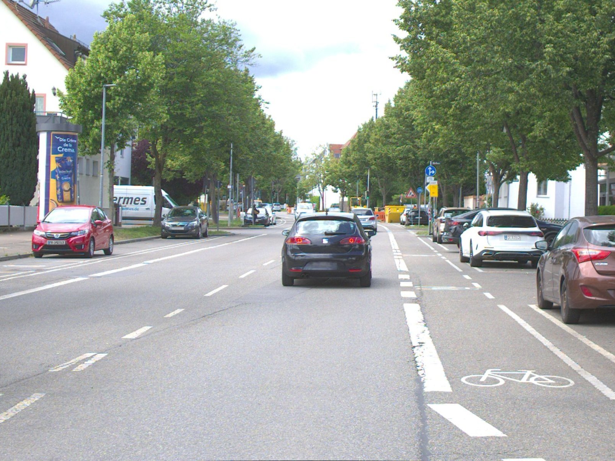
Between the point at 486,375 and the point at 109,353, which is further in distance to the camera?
the point at 109,353

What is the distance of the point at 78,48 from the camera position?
215 feet

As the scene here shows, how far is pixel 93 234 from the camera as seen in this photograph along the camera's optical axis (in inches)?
1478

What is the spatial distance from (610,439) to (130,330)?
336 inches

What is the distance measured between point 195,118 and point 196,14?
5.33 meters

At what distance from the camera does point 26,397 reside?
1075 centimetres

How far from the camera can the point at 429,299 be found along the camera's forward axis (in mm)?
22715

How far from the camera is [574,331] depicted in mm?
16845

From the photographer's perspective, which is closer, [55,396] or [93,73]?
[55,396]

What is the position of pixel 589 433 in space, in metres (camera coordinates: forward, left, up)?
(9.12, -1.95, -1.40)

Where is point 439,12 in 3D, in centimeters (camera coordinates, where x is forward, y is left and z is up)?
(3464, -346, 569)

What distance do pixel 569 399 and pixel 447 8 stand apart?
25.3 metres

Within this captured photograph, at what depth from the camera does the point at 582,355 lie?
14.3m

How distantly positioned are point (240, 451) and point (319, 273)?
16.2m

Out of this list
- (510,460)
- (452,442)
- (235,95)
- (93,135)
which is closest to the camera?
(510,460)

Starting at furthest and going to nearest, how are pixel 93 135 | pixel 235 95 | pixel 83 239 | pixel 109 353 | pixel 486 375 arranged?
1. pixel 235 95
2. pixel 93 135
3. pixel 83 239
4. pixel 109 353
5. pixel 486 375

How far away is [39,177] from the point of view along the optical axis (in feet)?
181

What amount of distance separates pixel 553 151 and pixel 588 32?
1626cm

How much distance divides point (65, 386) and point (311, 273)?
43.8 ft

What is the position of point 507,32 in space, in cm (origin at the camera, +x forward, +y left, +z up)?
(3154, -478, 472)

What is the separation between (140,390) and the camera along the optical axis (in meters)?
11.3

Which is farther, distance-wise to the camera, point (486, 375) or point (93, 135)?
point (93, 135)

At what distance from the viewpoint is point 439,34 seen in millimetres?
34696
